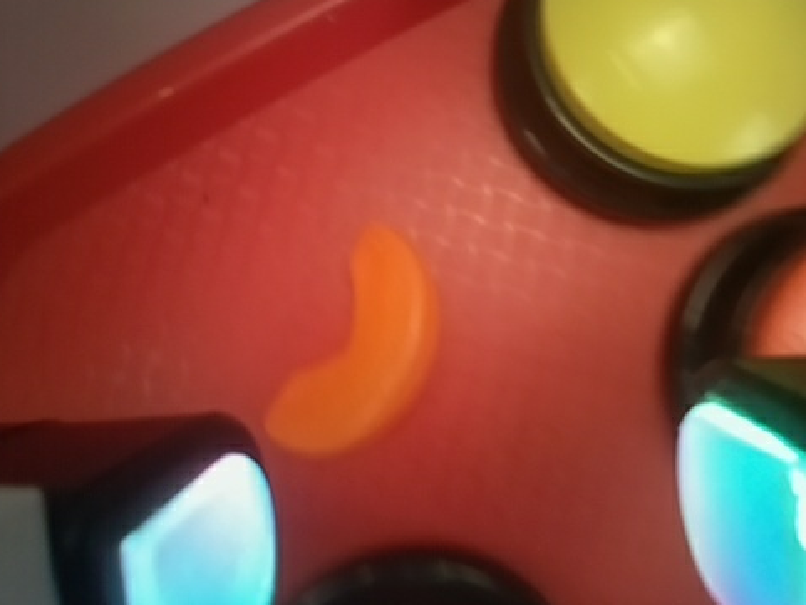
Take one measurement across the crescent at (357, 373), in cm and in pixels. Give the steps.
True size ~ 5.6 cm
Edges: (313, 457), (419, 259)
Size in pixels = sqrt((419 - 313)**2 + (457 - 259)**2) = 225 px
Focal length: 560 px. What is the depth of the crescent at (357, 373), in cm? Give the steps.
Depth = focal length * true size / size in pixels = 560 * 5.6 / 225 = 13.9 cm
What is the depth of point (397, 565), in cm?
13.5
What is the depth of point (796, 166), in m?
0.156
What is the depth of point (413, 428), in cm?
14.4
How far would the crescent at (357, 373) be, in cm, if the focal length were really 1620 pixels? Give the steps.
Depth = focal length * true size / size in pixels = 1620 * 5.6 / 225 = 40.3 cm
